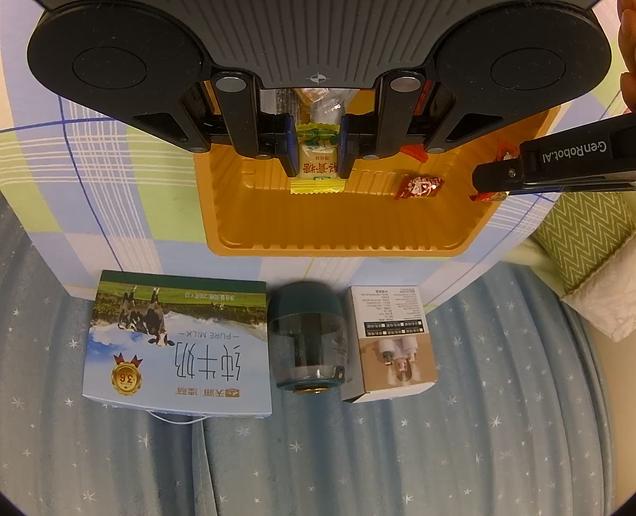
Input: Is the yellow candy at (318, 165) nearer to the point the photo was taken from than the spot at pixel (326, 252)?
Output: Yes.
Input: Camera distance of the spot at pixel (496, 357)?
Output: About 0.759 m.
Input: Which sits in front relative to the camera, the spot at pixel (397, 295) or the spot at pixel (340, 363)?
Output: The spot at pixel (340, 363).
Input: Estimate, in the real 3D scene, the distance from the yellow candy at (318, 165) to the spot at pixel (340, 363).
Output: About 0.343 m.
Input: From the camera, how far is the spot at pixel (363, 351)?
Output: About 0.440 m.
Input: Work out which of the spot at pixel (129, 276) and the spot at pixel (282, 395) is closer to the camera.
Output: The spot at pixel (129, 276).
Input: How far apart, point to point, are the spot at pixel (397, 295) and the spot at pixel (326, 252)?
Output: About 0.276 m.
